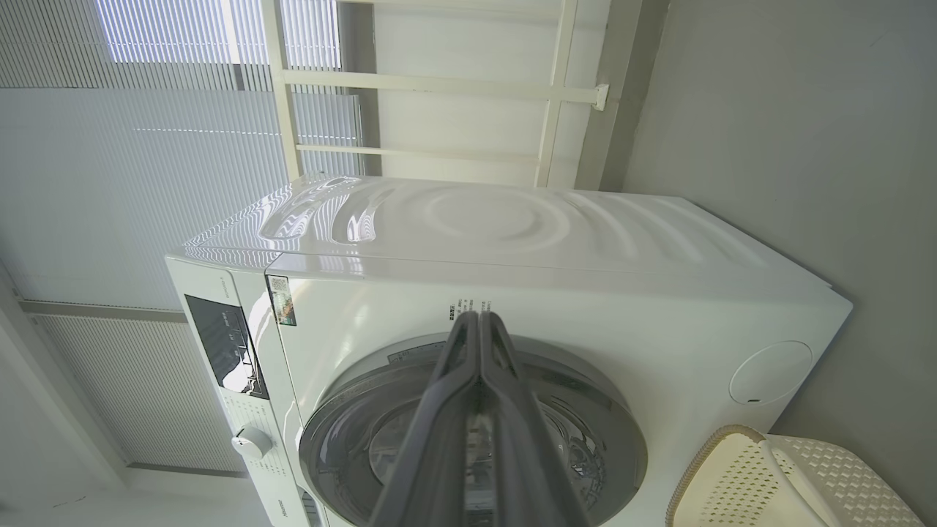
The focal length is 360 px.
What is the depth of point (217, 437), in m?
1.75
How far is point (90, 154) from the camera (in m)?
1.14
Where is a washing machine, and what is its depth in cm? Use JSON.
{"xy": [671, 324], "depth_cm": 39.0}
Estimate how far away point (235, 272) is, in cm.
36.8
